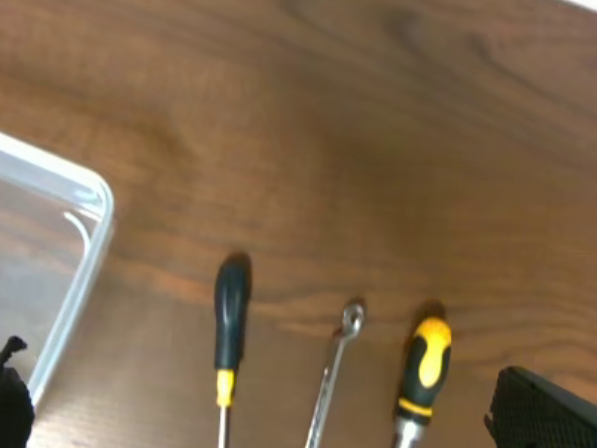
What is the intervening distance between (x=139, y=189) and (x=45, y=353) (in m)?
0.132

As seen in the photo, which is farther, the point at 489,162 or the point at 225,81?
the point at 489,162

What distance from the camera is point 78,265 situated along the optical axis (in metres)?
0.331

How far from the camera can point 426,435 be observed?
1.227ft

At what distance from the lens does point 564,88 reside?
450mm

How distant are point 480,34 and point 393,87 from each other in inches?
3.89

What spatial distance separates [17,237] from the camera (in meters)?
0.324

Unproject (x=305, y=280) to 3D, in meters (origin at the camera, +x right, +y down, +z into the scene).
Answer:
(0.005, 0.043, 0.369)

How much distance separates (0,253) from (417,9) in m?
0.387

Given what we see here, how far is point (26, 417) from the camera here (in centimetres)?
9.1

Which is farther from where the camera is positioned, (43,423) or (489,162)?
(489,162)

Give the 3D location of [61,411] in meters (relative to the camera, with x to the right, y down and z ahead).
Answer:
(-0.162, 0.129, 0.315)

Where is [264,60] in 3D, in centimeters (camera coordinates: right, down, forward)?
(-2.8, -13.1, 38.8)

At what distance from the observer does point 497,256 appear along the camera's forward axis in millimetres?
410

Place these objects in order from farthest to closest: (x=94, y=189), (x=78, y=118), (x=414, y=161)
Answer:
(x=414, y=161)
(x=78, y=118)
(x=94, y=189)

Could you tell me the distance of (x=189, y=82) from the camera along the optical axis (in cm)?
37.1

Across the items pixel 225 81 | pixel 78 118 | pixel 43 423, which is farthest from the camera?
pixel 225 81

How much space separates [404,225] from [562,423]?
32.1 centimetres

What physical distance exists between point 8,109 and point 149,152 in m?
0.107

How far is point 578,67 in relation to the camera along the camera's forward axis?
1.500ft

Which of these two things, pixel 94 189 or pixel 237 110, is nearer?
pixel 94 189

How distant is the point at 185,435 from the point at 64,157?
0.717ft

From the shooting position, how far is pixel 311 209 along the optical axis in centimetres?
37.9
